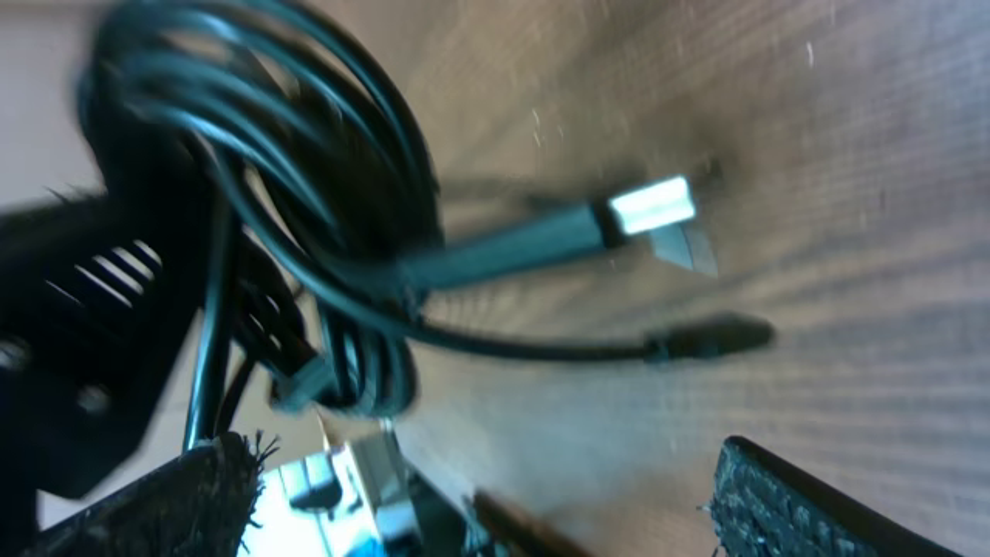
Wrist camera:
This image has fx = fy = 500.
Query: Hey, is the hand aimed at the thin black plug at (712,334) to within about 5 cm? Reply YES or NO.
Result: NO
Query: How much farther forward along the tool axis is the thin black plug at (712,334) than the fingertips (cm)? Number only.
Result: 8.8
